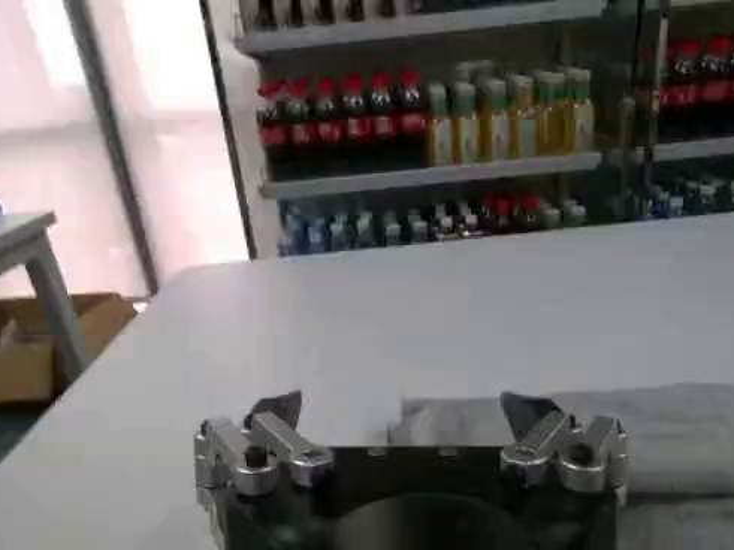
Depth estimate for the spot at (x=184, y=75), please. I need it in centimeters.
Somewhere near 184 centimeters.

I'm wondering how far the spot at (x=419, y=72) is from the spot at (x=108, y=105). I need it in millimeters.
I get 1174 millimeters.

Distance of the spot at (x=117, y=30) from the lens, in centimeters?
Looks like 178 centimeters.

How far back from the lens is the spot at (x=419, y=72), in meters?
1.53 meters, roughly.

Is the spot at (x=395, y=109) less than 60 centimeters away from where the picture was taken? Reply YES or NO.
NO

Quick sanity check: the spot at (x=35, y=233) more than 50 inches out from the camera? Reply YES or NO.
NO

